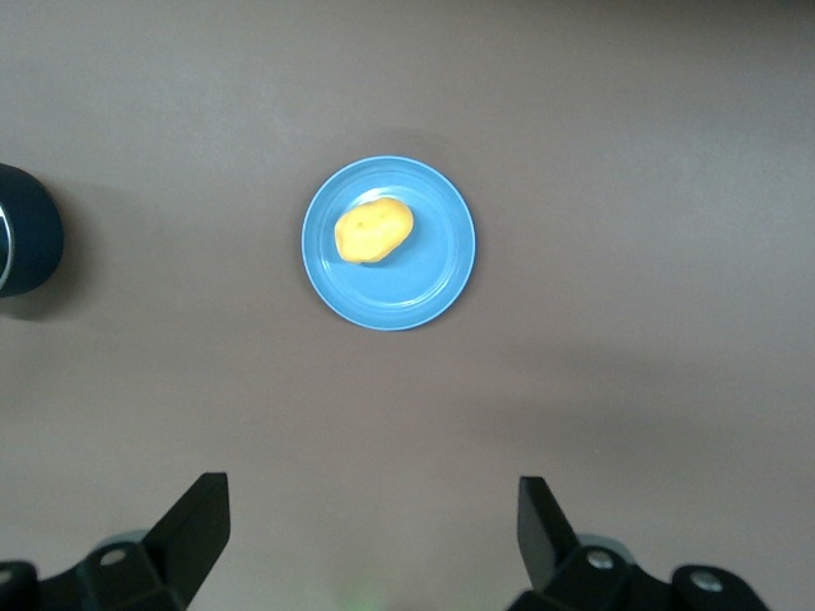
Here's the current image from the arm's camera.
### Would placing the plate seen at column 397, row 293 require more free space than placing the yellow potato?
yes

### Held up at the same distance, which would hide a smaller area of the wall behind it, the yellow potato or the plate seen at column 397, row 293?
the yellow potato

